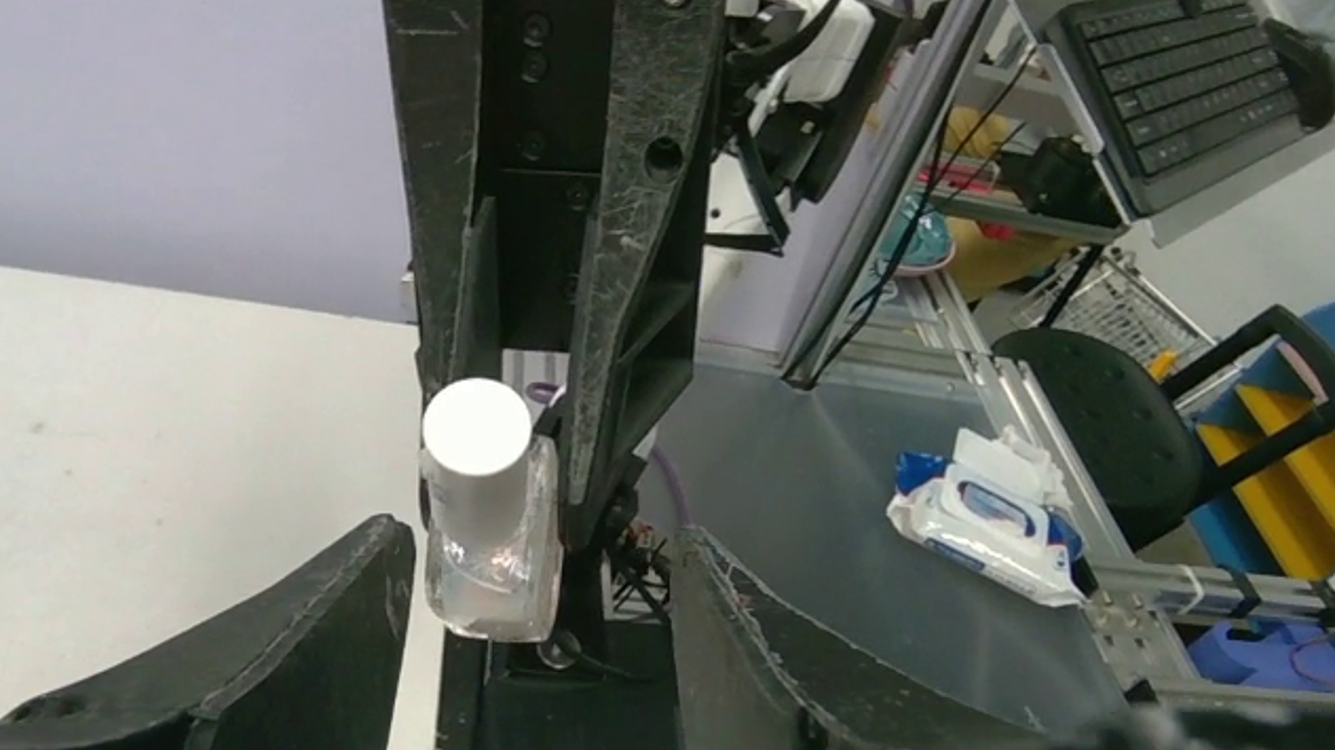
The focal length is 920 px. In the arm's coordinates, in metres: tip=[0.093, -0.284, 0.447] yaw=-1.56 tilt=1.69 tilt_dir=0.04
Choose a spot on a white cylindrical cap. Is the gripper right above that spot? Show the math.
White cylindrical cap: pixel (476, 415)
Spot straight below the gripper: (523, 581)
Offset right in the picture ≈ -0.014 m
Offset up in the picture ≈ 0.001 m
Picture right, in the arm's axes = (cos(yaw), sin(yaw)) = (cos(-1.56), sin(-1.56)) = (0.011, -1.000)
Picture up, in the arm's axes = (-sin(yaw), cos(yaw)) = (1.000, 0.011)
Move = offset right · picture right + offset up · picture up = -0.014 · (0.011, -1.000) + 0.001 · (1.000, 0.011) = (0.001, 0.014) m
Goal = tip + move = (0.093, -0.284) + (0.001, 0.014) = (0.094, -0.270) m
Distance to move = √(0.001² + 0.014²) = 0.014 m
Lined up (within 0.02 m)? 0.014 < 0.02, so yes
